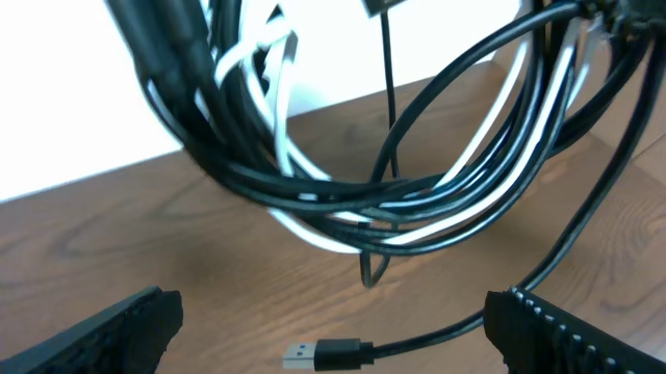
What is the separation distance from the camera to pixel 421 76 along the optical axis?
0.776 metres

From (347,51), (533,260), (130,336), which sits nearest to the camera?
(130,336)

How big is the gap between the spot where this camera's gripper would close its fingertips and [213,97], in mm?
114

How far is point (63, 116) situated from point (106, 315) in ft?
1.436

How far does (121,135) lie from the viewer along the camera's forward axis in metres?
0.456

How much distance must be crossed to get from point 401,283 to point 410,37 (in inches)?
18.42

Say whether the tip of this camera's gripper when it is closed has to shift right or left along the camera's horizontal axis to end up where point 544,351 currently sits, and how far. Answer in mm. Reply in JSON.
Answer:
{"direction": "right", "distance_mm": 44}

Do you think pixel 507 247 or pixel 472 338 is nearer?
pixel 472 338

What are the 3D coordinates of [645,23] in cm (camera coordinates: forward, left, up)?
(8.5, -7.9, 4.2)

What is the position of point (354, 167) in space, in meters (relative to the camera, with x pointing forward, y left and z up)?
(0.576, -0.032, 0.033)

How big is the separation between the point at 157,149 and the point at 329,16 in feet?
1.075

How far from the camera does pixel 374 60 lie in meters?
0.643

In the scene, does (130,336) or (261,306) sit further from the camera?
(261,306)

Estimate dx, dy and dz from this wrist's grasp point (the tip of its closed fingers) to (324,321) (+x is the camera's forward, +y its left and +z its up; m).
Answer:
(0.312, 0.013, -0.129)

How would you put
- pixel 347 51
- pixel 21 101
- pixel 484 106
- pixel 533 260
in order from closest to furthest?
pixel 21 101
pixel 533 260
pixel 347 51
pixel 484 106

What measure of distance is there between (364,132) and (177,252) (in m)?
0.379

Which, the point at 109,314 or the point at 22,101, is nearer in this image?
the point at 109,314

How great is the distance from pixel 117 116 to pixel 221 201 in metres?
0.170

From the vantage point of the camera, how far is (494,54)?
0.905 metres

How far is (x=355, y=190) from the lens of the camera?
14.8cm

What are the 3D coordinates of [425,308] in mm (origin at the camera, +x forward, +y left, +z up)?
(441, -117, -158)

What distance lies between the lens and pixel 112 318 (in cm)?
7.0

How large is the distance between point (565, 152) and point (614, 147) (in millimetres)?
145

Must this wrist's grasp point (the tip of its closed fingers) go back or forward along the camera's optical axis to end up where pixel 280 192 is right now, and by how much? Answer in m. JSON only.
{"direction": "forward", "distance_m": 0.059}

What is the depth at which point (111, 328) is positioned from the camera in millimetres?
68

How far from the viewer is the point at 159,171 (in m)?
0.497

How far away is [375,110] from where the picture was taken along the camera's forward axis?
683 mm
